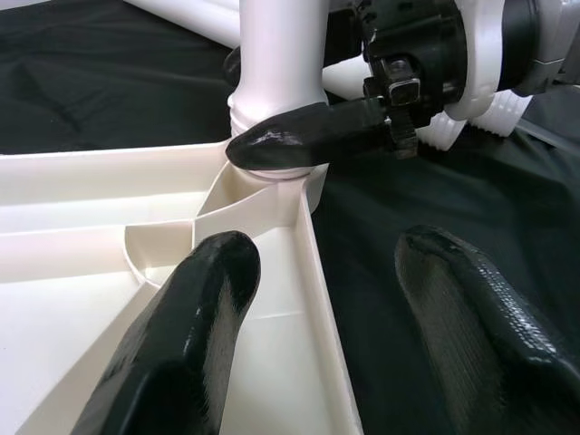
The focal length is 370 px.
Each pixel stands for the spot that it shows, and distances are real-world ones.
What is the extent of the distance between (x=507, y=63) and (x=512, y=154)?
0.177 metres

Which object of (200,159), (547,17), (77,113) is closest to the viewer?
(547,17)

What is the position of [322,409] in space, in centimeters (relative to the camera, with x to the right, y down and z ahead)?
(1.3, 8.5, 16.2)

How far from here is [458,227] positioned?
25.3 centimetres

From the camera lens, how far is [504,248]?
0.801ft

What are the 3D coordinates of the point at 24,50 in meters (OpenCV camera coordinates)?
(-0.268, -0.166, 0.367)

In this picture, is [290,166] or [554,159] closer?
[290,166]

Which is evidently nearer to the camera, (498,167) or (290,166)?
(290,166)

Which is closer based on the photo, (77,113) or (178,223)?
(178,223)

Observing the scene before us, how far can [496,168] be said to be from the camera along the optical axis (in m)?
0.295

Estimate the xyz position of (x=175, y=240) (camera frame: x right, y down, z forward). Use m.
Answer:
(-0.060, 0.012, 0.188)

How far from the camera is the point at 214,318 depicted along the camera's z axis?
0.214 ft

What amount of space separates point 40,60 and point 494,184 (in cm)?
42.6

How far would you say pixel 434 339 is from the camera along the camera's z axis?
8.0cm

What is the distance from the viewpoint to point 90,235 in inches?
7.08

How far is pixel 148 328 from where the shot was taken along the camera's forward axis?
61 mm

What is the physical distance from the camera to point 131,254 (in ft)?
0.620

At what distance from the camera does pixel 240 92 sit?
0.616ft

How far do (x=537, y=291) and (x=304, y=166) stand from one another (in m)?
0.168

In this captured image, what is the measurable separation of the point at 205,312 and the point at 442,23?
0.461 ft

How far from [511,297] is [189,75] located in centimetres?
35.1

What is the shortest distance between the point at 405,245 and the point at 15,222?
0.732 ft

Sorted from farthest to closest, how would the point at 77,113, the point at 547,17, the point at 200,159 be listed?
the point at 77,113
the point at 200,159
the point at 547,17
